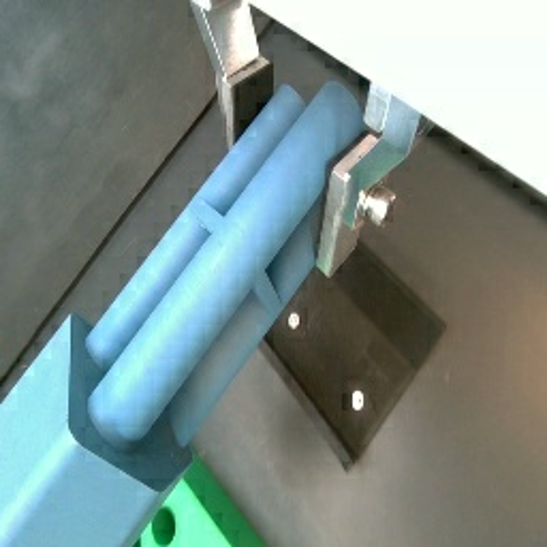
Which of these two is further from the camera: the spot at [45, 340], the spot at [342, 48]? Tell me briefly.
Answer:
The spot at [45, 340] is further away.
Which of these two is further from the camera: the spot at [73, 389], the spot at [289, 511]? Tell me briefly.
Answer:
The spot at [289, 511] is further away.
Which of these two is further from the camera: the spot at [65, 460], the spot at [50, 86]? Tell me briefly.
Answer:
The spot at [50, 86] is further away.
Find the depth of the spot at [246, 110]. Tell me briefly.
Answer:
15cm.
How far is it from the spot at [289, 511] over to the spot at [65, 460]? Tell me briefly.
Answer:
About 23cm, straight-line.
